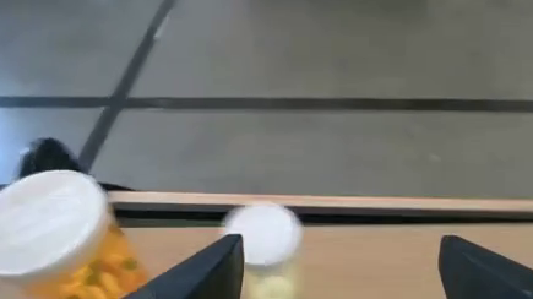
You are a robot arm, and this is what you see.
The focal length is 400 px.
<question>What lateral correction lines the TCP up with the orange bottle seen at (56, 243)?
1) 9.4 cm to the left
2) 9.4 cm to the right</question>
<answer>1</answer>
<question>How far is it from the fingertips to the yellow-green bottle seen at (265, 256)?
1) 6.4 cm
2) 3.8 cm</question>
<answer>2</answer>
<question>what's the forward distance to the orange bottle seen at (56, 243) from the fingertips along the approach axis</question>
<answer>2.0 cm</answer>
